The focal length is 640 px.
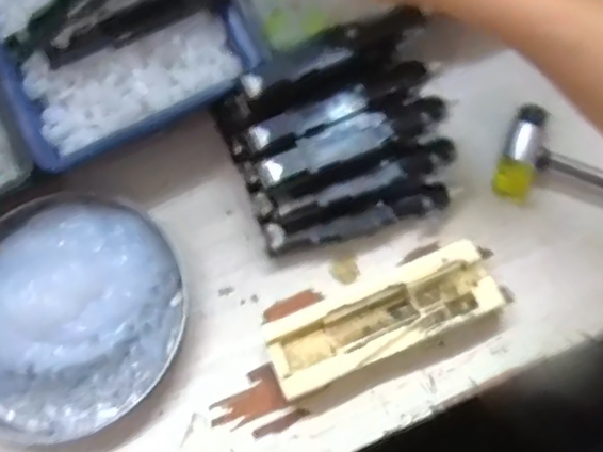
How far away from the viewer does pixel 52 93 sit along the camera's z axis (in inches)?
15.83

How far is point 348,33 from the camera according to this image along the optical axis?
37.3cm

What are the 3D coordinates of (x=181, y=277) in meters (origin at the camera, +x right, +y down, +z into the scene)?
(-0.075, 0.032, 0.409)

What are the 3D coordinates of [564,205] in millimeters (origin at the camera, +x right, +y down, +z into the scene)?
(174, -14, 417)

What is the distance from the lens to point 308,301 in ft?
1.322

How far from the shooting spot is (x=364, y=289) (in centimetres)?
39.3

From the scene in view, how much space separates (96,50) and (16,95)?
56mm

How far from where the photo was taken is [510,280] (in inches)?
15.99

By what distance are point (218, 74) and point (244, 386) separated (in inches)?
7.50

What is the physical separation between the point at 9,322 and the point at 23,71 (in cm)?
15.3

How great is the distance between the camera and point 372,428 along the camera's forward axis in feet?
1.242

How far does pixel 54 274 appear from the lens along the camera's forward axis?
1.279 ft

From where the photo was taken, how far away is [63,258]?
15.56 inches

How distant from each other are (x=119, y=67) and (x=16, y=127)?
0.237 feet

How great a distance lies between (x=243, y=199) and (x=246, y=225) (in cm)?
1.7

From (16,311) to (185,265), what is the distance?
0.099 meters

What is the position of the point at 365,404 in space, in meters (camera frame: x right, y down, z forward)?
(0.039, 0.106, 0.383)

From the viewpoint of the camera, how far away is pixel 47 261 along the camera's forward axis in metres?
0.393
